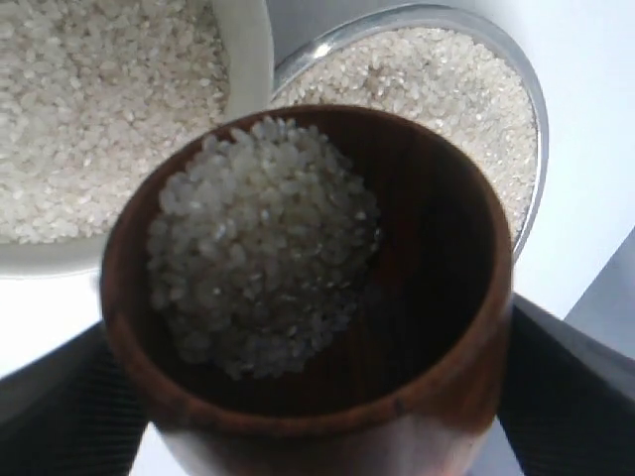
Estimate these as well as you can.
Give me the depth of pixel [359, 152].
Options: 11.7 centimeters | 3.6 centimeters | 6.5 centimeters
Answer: 11.7 centimeters
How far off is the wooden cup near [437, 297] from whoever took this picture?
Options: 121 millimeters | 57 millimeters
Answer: 121 millimeters
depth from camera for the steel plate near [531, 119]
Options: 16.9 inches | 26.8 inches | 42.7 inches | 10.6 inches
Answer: 10.6 inches
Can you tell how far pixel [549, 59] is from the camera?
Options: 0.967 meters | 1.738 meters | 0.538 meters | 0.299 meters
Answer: 0.299 meters
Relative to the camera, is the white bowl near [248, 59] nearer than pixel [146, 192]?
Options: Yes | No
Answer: No
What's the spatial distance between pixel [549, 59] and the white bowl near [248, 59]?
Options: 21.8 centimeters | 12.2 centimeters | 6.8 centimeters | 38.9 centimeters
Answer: 21.8 centimeters
